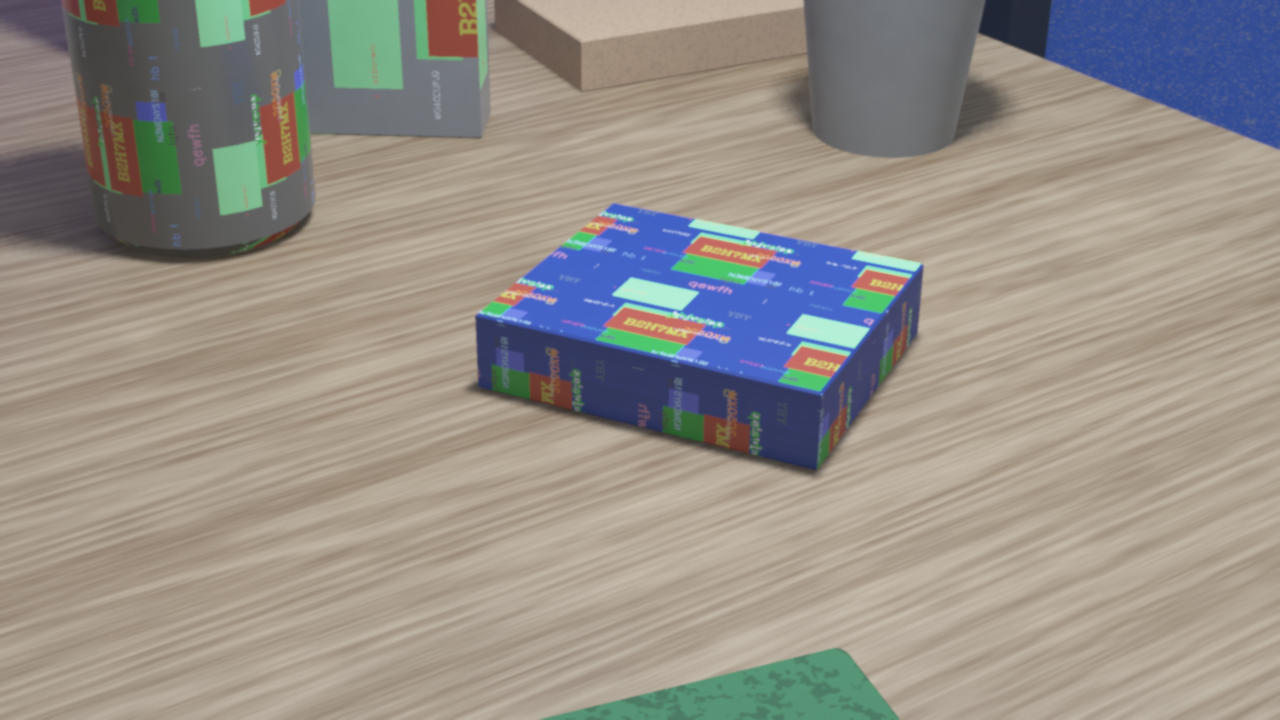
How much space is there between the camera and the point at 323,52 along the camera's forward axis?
2.358ft

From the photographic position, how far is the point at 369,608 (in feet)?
1.48

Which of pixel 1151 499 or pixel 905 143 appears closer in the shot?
pixel 1151 499

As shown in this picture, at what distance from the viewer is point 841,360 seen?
1.682 ft

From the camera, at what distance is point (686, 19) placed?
0.80 meters

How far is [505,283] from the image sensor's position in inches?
24.20

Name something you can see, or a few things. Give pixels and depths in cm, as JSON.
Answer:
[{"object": "box", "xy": [703, 332], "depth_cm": 52.8}]

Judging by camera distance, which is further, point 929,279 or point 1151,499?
point 929,279

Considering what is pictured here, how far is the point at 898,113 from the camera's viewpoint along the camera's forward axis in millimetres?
706

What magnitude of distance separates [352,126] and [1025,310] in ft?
0.96

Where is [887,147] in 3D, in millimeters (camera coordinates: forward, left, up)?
(715, -99, 85)

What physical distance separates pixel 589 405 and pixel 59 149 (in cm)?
30.4

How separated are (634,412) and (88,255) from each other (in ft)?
0.74

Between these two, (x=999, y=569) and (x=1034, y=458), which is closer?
(x=999, y=569)

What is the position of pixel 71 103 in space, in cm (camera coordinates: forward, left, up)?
(76.7, 24.4, 11.0)

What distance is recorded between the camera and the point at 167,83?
0.59 meters

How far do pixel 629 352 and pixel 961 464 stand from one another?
10.1 centimetres

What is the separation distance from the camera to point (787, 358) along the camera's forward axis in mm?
514
